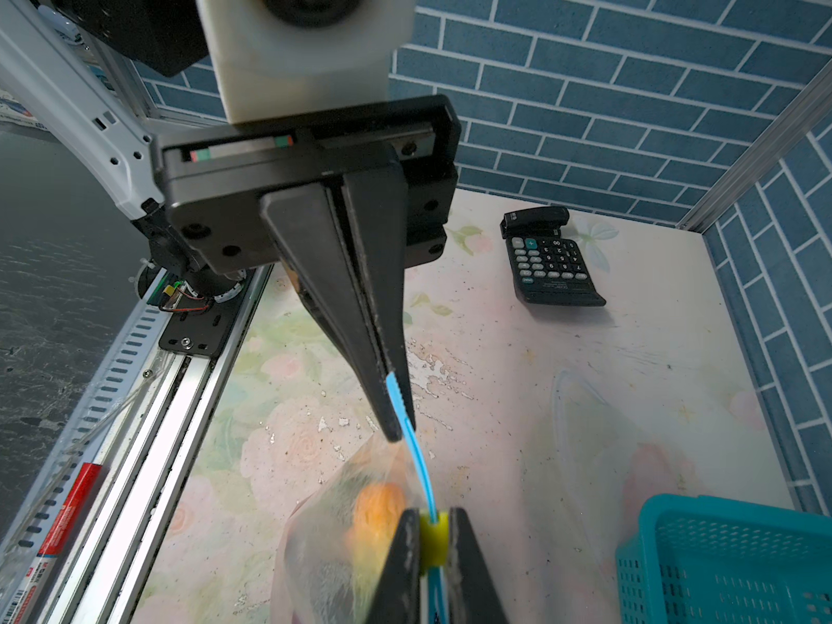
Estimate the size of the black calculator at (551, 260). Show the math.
Actual span ~ 15.5 cm
Edge pixels: (539, 207), (562, 304)
Apparent span = sqrt((562 - 539)**2 + (304 - 207)**2) = 100 px
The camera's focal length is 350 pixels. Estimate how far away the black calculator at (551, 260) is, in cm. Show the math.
Depth = focal length * actual span / apparent span = 350 * 15.5 / 100 = 54.2 cm
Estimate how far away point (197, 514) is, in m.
0.357
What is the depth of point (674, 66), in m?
0.484
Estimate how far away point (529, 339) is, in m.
0.497
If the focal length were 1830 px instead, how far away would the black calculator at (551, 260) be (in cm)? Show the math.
Depth = focal length * actual span / apparent span = 1830 * 15.5 / 100 = 283.6 cm
